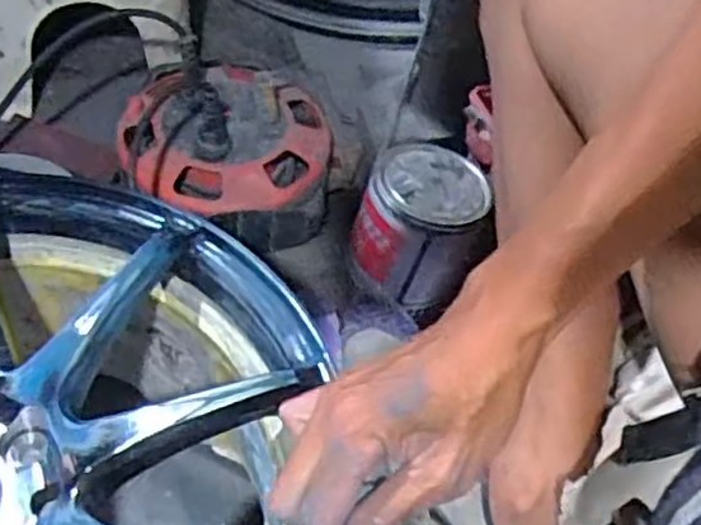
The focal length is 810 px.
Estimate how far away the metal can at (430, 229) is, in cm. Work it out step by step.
Edge pixels: (421, 142), (421, 315)
True span ~ 15.9 cm
Span in the image = 315 - 142 = 173 px
Distance from the camera = focal length * true span / span in the image = 810 * 15.9 / 173 = 74.4 cm
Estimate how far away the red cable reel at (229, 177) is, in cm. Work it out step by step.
Edge pixels: (117, 154), (333, 154)
True span ~ 20.9 cm
Span in the image = 333 - 117 = 216 px
Distance from the camera = focal length * true span / span in the image = 810 * 20.9 / 216 = 78.4 cm
